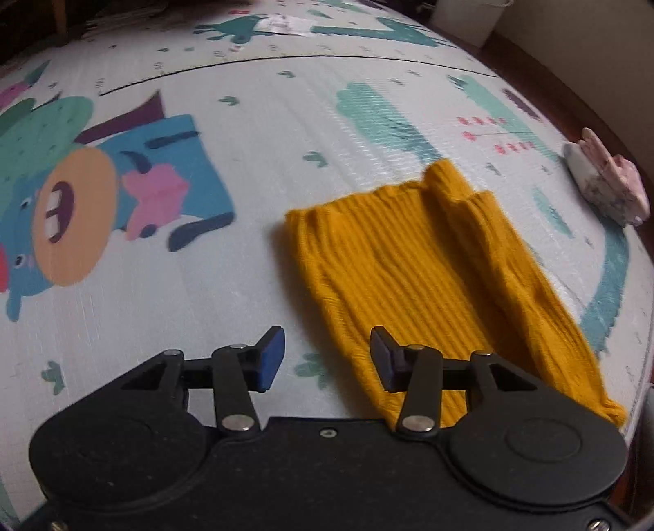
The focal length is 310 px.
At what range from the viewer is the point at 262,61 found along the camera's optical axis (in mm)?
381

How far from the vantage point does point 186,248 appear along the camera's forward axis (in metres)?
0.210

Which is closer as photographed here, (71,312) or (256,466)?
(256,466)

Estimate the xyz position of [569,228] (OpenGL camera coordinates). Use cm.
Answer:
(36.9, 5.2, -35.6)

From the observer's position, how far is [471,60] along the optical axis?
2.298 ft

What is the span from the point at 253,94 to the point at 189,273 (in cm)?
24.9

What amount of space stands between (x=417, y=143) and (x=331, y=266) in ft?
0.746

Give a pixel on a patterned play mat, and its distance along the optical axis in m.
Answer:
[266, 172], 0.265 m

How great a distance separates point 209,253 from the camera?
213 millimetres

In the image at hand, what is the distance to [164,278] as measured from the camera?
0.638ft

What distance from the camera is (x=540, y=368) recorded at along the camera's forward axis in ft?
0.629

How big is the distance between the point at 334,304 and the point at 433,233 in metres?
0.113

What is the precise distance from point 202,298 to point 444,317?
17.7 centimetres

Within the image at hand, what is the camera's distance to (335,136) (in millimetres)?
313

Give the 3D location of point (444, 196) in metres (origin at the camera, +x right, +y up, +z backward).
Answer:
(0.105, 0.060, -0.259)

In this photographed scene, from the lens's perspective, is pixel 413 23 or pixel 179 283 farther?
pixel 413 23

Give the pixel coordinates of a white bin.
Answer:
(466, 16)

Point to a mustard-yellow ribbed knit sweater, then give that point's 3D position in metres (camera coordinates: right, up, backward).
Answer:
(429, 269), at (0.081, -0.005, -0.234)

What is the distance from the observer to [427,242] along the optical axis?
9.71 inches

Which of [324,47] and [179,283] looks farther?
[324,47]
